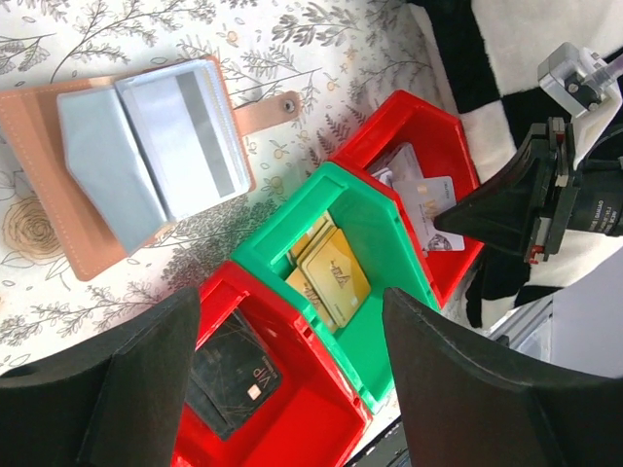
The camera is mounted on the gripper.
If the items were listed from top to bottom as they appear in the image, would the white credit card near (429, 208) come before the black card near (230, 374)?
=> Yes
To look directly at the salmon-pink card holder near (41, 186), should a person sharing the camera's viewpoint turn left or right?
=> Left
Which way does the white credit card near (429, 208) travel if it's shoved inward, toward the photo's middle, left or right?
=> Left
